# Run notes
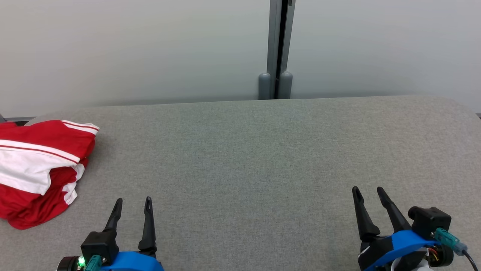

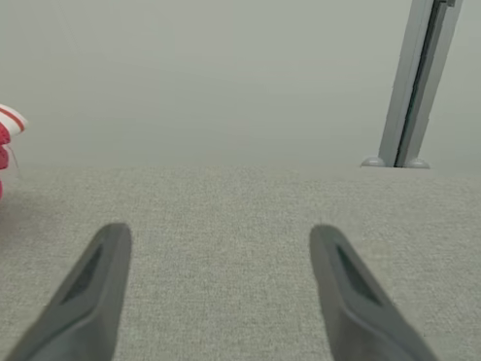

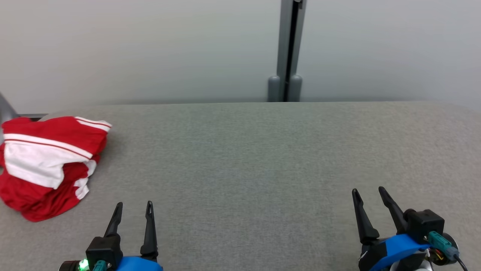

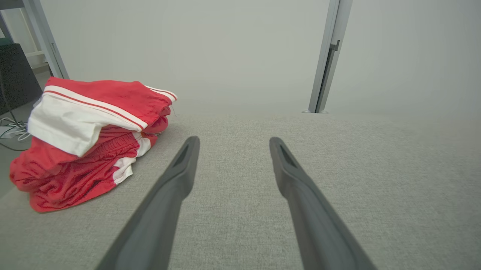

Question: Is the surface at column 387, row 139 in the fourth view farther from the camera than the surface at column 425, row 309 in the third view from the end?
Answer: Yes

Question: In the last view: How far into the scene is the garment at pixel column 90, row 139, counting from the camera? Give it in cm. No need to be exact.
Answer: 21

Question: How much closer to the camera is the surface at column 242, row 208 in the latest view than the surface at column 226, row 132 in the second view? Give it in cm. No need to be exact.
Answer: 52

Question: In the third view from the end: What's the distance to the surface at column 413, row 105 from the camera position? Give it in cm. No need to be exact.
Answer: 74

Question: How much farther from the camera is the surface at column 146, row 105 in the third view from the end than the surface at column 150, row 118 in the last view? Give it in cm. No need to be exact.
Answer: 43

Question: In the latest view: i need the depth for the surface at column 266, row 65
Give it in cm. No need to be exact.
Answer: 66

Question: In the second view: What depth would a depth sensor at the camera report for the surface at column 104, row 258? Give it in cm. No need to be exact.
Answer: 9

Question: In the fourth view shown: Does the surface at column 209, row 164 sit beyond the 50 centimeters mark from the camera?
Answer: No

